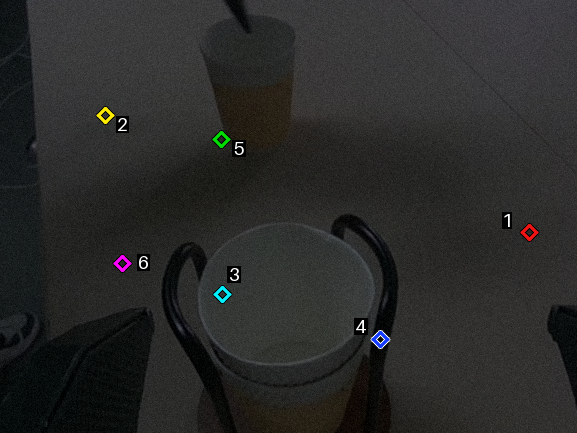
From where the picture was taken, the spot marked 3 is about 9.5 inches away.
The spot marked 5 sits 19.0 inches from the camera.
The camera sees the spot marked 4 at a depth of 8.3 inches.
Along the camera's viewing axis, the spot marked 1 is 15.5 inches out.
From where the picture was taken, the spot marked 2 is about 20.3 inches away.
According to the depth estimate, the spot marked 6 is 15.4 inches from the camera.
